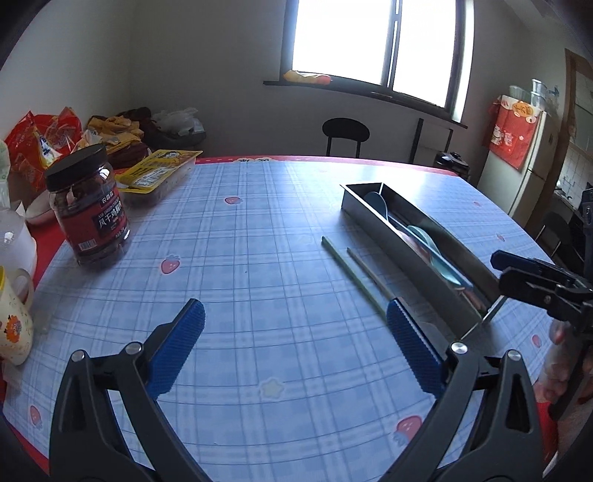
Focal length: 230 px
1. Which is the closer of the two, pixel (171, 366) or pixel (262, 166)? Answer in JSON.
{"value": "pixel (171, 366)"}
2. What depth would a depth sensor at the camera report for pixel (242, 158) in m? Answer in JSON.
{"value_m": 0.525}
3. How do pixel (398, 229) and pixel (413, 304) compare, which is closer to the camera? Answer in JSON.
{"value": "pixel (413, 304)"}
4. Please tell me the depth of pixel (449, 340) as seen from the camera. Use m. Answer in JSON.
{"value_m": 0.182}
